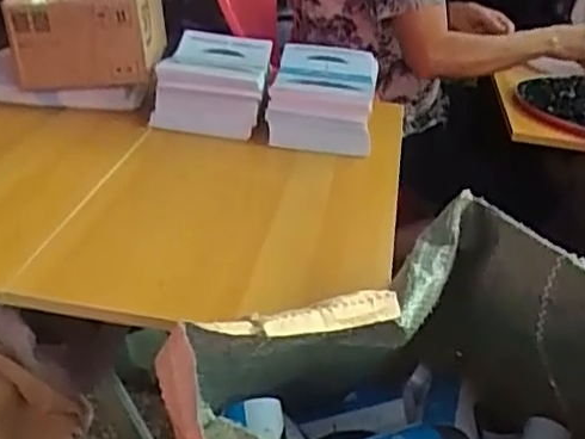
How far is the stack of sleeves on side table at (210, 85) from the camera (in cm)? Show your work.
Edges: (155, 69), (266, 85)
Actual size ≈ 14.0 cm
Size in the image = √((266 − 155)² + (85 − 69)²) = 112 px
Focal length ≈ 760 px
Depth = focal length × actual size / size in the image = 760 × 14.0 / 112 = 95.0 cm
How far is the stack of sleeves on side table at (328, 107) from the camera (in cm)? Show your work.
Edges: (268, 92), (373, 104)
Actual size ≈ 13.6 cm
Size in the image = √((373 − 268)² + (104 − 92)²) = 106 px
Depth = focal length × actual size / size in the image = 760 × 13.6 / 106 = 97.5 cm
